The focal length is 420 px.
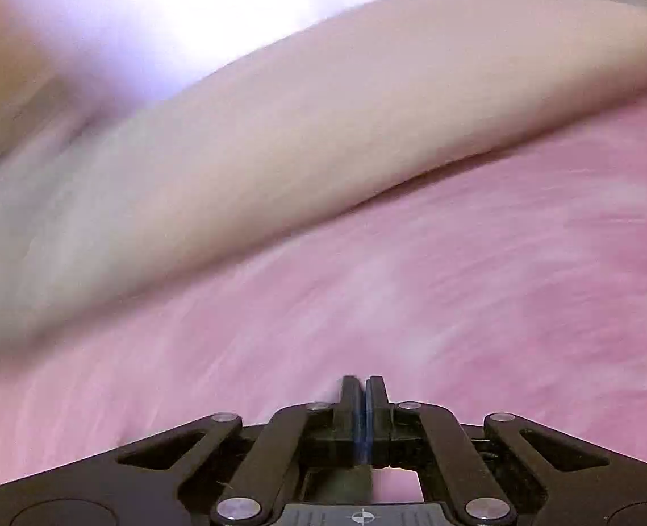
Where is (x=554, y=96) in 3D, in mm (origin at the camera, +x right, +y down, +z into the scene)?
(284, -213, 446)

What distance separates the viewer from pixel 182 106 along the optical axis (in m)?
0.808

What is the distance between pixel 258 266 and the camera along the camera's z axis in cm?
52.8

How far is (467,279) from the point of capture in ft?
1.277

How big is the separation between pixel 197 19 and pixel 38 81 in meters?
0.734

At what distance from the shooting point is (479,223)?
432 mm

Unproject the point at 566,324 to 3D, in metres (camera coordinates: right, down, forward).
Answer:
(0.203, 0.051, 0.312)

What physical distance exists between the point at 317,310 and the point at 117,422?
281 mm

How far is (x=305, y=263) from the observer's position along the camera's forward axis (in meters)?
0.497

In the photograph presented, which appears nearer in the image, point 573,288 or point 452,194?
point 573,288

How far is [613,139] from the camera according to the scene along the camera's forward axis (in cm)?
43.8

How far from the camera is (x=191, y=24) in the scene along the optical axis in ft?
4.773

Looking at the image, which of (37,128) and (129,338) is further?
(37,128)

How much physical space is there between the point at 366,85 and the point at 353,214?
0.187 meters

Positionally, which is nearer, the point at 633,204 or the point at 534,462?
the point at 534,462

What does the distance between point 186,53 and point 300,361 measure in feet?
5.210

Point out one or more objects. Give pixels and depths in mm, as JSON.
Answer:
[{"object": "pale bolster", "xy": [307, 130], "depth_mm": 528}, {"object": "bedspread", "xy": [534, 290], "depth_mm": 350}]

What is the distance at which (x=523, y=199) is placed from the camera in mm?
431
